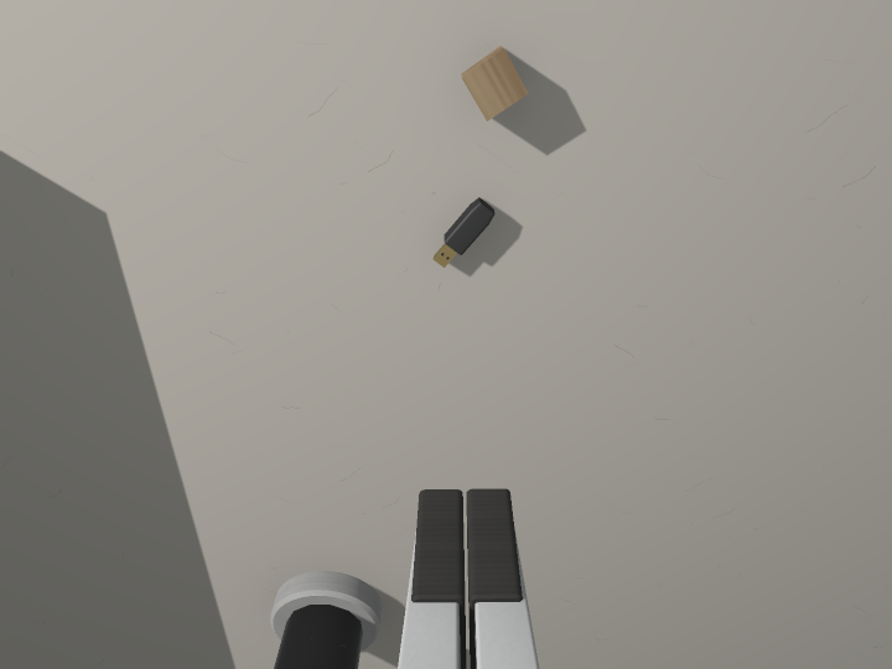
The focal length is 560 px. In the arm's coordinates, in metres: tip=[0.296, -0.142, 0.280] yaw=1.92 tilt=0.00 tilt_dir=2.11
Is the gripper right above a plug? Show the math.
Plug: pixel (465, 231)
Going straight down, the gripper lands at: (458, 234)
Error right in the image ≈ 0.004 m
Error up in the image ≈ 0.002 m
Image right, in the arm's axes = (cos(yaw), sin(yaw)) = (cos(1.92), sin(1.92)) = (-0.342, 0.940)
Image up, in the arm's axes = (-sin(yaw), cos(yaw)) = (-0.940, -0.342)
Move = error right × image right + error up × image up = 0.004 × (-0.342, 0.940) + 0.002 × (-0.940, -0.342) = (-0.003, 0.003) m
New position = tip + move = (0.296, -0.142) + (-0.003, 0.003) = (0.293, -0.139) m
Length of the move = √((-0.003)² + 0.003²) = 0.004 m
Lined up (within 0.02 m)? 0.004 < 0.02, so yes
